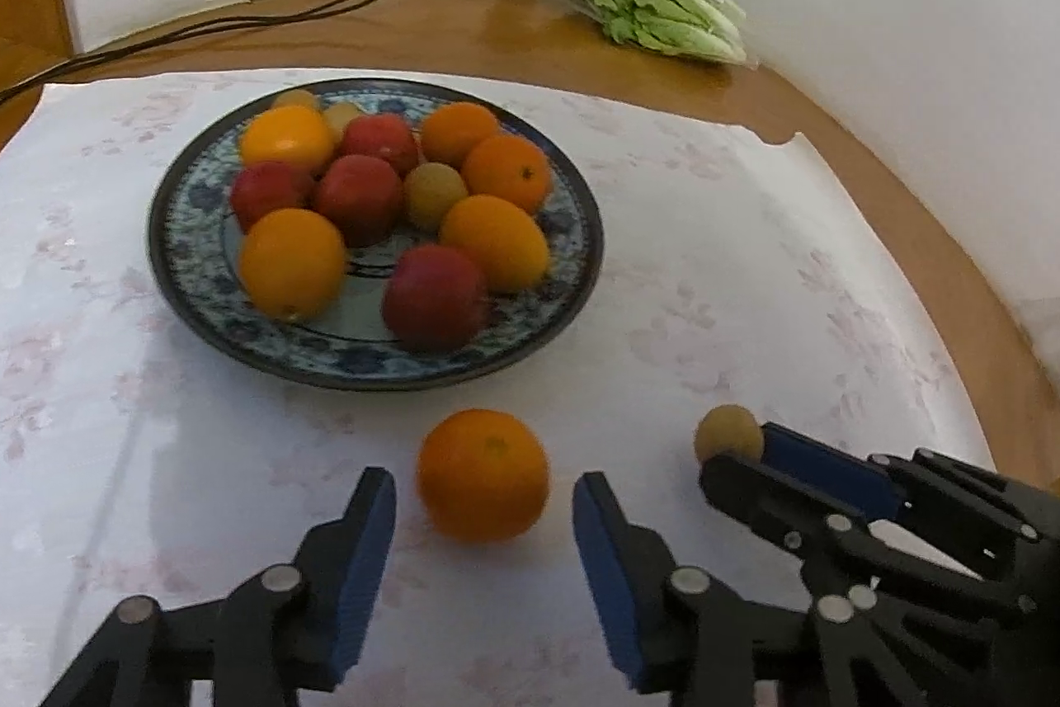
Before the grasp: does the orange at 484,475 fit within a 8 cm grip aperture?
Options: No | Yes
Yes
